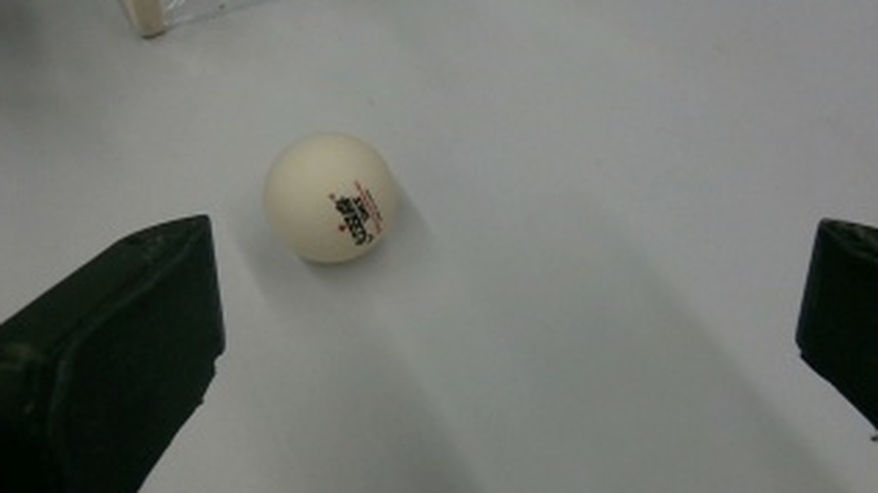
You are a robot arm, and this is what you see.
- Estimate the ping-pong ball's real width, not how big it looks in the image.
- 0.038 m.
